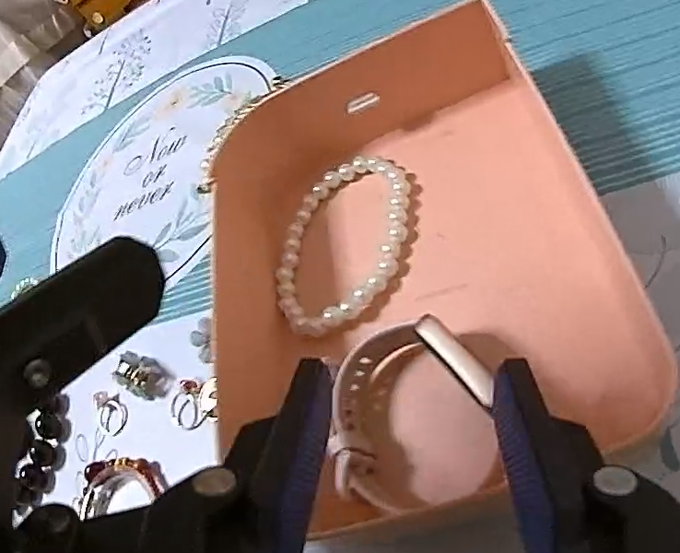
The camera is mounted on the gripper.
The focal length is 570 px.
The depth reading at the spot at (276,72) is 0.330 m.
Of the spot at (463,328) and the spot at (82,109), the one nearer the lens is the spot at (463,328).
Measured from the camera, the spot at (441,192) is 0.220 m away.
